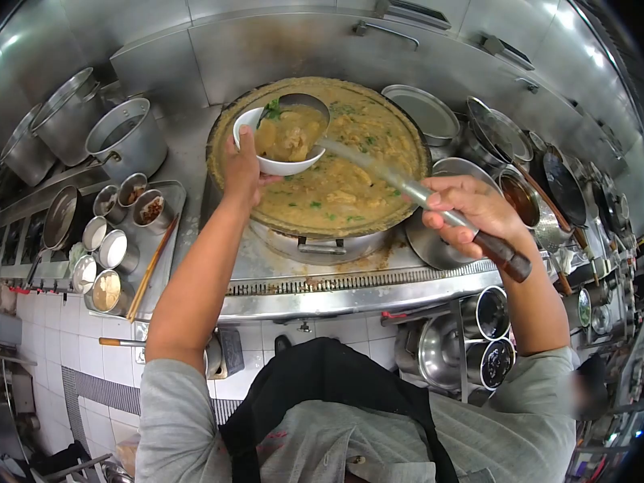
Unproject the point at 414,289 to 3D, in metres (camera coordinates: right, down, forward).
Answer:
(0.254, 0.128, 0.636)

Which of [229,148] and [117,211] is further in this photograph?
[117,211]

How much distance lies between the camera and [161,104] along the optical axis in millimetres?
803

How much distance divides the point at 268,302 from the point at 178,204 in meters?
0.409

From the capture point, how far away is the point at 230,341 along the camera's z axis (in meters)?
1.014

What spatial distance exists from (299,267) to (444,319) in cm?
59.7

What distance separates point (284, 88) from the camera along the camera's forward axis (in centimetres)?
66.2

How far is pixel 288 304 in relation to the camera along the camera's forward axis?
2.016 ft

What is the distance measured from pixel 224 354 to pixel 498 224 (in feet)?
3.383

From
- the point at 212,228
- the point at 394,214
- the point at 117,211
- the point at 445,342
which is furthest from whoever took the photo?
the point at 445,342

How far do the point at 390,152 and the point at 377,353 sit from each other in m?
1.009

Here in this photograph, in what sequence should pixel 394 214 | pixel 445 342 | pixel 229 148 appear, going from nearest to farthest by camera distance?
1. pixel 229 148
2. pixel 394 214
3. pixel 445 342

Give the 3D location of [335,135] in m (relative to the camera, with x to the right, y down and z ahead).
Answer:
(0.037, -0.272, 0.595)

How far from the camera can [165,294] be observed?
26.2 cm

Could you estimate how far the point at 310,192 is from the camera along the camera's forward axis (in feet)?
1.687

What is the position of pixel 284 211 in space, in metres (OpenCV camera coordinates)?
(-0.076, -0.061, 0.494)

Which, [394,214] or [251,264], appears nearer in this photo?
[394,214]

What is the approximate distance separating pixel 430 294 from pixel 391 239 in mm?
210

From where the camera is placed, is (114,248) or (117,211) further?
(117,211)

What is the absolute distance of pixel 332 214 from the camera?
500 mm

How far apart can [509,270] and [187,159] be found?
3.079 feet

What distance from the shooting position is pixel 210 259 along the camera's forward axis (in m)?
0.301

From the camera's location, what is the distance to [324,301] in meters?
0.615
